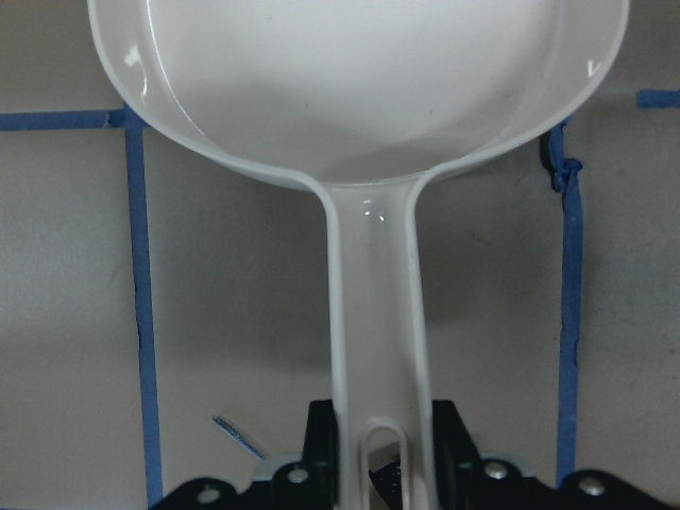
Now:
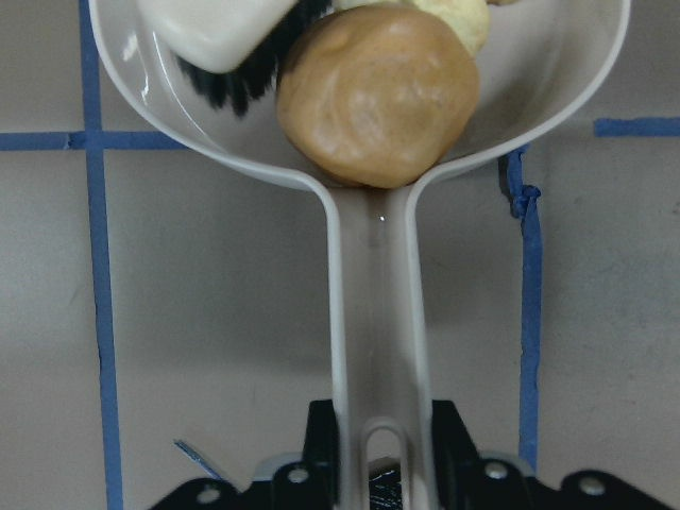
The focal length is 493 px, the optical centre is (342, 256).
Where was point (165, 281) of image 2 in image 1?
[203, 258]
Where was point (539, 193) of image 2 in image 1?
[580, 166]
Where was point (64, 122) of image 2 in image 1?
[103, 100]
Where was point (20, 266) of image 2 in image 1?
[60, 244]
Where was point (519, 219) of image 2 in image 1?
[560, 193]
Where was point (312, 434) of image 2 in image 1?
on the gripper
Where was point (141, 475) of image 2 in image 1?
[181, 451]
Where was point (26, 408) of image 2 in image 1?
[66, 385]
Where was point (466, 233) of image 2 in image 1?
[506, 207]
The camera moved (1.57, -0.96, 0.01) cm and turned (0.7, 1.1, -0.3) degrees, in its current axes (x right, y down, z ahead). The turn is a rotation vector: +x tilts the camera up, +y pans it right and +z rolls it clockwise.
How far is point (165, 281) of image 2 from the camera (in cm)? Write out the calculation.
Same point in image 1: (203, 258)
Lens distortion: small
Corrected for the turn = (203, 258) rotated by (-0.7, -1.1, 0.3) degrees = (193, 263)
Disparity in x = 193 − 165 = 28 px
Pixels from centre = 193 − 342 = -149 px
Depth = (focal length × move right − pixels from centre × move ahead) ÷ disparity = (493 × 1.57 − (-149) × 0.01) ÷ 28 = (774.01 − (-1.49)) ÷ 28 = 775.5 ÷ 28 = 27.7 cm
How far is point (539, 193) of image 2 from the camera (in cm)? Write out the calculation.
Same point in image 1: (580, 166)
Lens distortion: small
Corrected for the turn = (580, 166) rotated by (-0.7, -1.1, 0.3) degrees = (568, 174)
Disparity in x = 568 − 539 = 29 px
Pixels from centre = 568 − 342 = 226 px
Depth = (focal length × move right − pixels from centre × move ahead) ÷ disparity = (493 × 1.57 − 226 × 0.01) ÷ 29 = (774.01 − 2.26) ÷ 29 = 771.75 ÷ 29 = 26.6 cm
